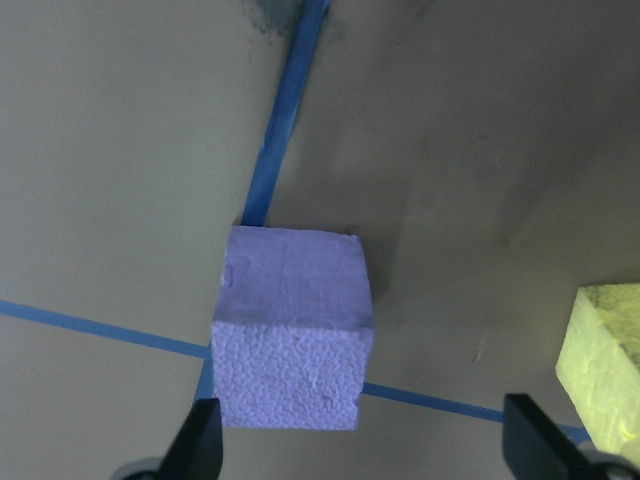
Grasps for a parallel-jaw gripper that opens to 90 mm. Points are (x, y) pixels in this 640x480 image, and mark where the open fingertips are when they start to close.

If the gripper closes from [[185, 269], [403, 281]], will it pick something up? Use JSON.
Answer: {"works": true}

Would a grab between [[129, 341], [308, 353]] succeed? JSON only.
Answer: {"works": false, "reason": "finger_hits_object"}

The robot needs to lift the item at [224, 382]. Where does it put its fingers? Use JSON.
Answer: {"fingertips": [[201, 320], [385, 330]]}

